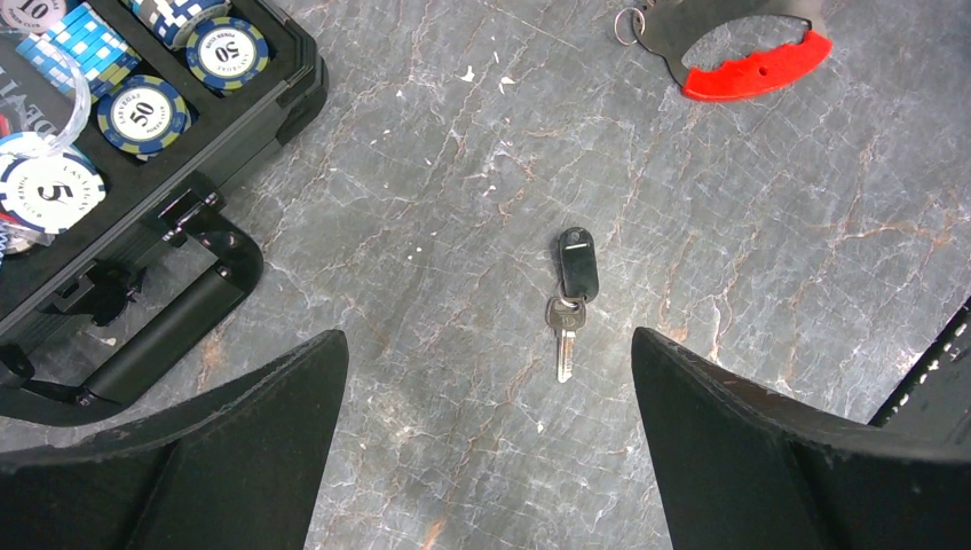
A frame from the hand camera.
The off-center distance of the small silver key from the gripper centerline is 0.047 m to the right.
Ignoring sideways offset, the small silver key is ahead of the fingertips along the approach axis by 0.099 m.
